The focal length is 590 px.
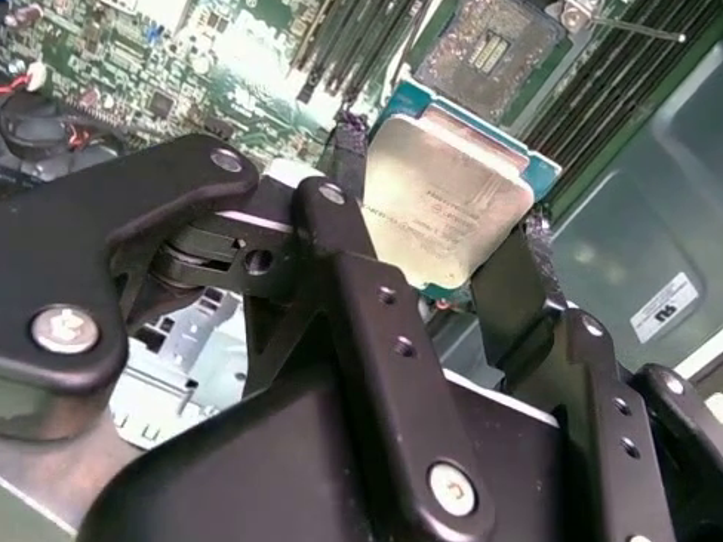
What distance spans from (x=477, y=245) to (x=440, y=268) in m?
0.012

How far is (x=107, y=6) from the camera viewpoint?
28.6cm

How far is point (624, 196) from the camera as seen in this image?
0.289 m

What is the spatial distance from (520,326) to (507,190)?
33mm

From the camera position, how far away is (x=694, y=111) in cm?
27.2

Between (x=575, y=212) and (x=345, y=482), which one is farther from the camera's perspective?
(x=575, y=212)

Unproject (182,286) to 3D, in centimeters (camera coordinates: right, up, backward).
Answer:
(-3.0, -0.3, -10.2)

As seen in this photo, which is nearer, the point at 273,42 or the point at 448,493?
the point at 448,493

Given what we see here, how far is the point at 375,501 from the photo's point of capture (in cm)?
6.3

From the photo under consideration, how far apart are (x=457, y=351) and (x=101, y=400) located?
1.075 ft

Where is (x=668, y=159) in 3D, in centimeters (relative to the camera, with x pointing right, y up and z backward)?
(14.6, 5.3, -27.0)

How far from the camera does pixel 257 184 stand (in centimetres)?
10.7

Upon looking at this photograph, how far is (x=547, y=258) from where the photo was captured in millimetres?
140

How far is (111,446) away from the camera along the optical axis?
2.59 inches

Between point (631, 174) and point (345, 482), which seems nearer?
point (345, 482)

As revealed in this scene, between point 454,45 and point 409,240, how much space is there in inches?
6.59

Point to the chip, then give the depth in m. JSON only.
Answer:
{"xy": [451, 199], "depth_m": 0.143}

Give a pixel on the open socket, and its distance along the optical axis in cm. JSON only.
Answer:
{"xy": [507, 36], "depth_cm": 27.6}

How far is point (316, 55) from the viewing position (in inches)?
11.34
